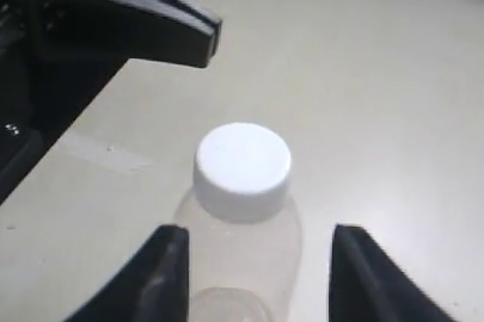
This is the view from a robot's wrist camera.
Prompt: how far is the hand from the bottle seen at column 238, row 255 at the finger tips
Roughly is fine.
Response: 12 cm

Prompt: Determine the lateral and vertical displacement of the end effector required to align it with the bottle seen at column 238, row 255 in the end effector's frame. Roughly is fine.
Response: left 1 cm, then down 7 cm

